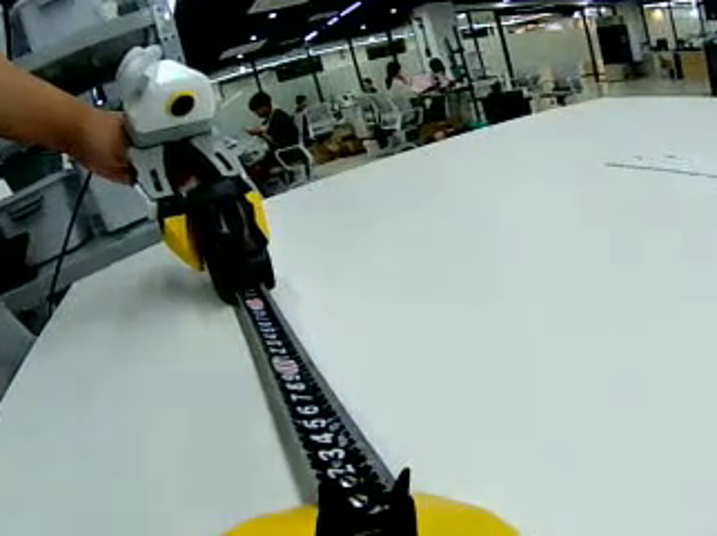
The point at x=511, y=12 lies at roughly 503.4cm from the camera.
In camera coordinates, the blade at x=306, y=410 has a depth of 16.8cm.
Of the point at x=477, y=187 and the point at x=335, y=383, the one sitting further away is the point at x=477, y=187.
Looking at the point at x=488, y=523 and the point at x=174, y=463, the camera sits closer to the point at x=488, y=523.
